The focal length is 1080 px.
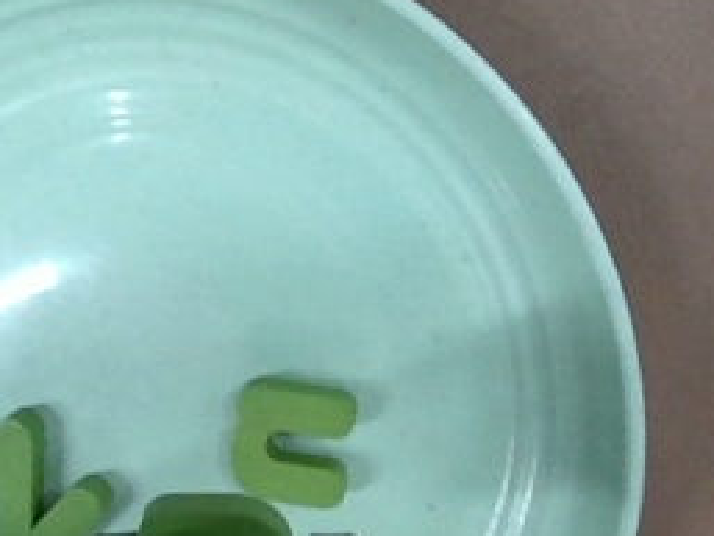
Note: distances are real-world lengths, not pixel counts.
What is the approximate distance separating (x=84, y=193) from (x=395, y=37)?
0.075 meters

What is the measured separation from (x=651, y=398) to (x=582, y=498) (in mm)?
30

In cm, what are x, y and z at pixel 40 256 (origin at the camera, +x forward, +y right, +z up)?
(22.5, -6.7, 0.2)

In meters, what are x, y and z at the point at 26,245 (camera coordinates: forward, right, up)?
(0.225, -0.070, 0.005)

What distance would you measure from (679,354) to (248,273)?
8.9cm

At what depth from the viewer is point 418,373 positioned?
0.221 m

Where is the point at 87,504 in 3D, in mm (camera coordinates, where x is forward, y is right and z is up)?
(225, -56, -49)

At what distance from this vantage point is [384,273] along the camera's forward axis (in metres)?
0.219

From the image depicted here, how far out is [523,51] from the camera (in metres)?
0.218

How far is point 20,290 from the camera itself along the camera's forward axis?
0.744 ft

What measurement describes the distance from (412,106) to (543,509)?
0.082m

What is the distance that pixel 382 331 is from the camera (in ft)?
0.725

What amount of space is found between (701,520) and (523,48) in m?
0.103

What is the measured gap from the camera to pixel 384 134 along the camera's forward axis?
212mm

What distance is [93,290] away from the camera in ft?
0.740

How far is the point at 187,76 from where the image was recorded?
21.6 centimetres

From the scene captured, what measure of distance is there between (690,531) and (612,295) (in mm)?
64

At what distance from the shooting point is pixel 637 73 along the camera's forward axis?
216mm
